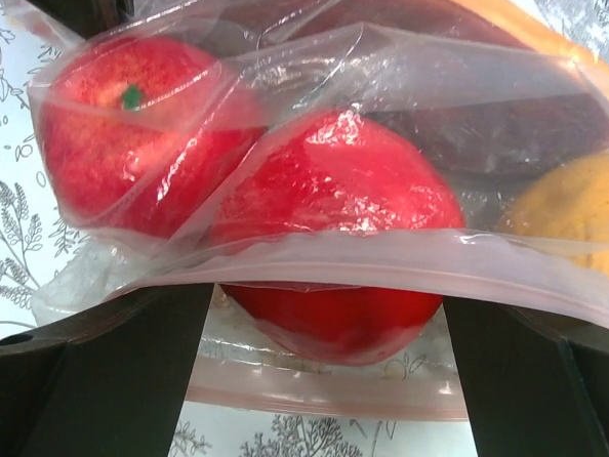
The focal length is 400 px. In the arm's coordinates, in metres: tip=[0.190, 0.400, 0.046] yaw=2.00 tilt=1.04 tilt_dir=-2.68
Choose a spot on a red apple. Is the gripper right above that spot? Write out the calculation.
Red apple: pixel (147, 121)
Spot straight below the gripper: (324, 267)
Gap right in the image ≈ -0.051 m
Gap up in the image ≈ 0.041 m
Image right, in the arm's axes = (cos(yaw), sin(yaw)) = (cos(2.00), sin(2.00)) = (-0.416, 0.909)
Image up, in the arm's axes = (-sin(yaw), cos(yaw)) = (-0.909, -0.416)
Move = gap right × image right + gap up × image up = -0.051 × (-0.416, 0.909) + 0.041 × (-0.909, -0.416) = (-0.016, -0.063) m
New position = tip + move = (0.190, 0.400) + (-0.016, -0.063) = (0.174, 0.337) m
Length of the move = √((-0.016)² + (-0.063)²) = 0.065 m
Lined up (within 0.02 m)? 0.065 ≥ 0.02, so no
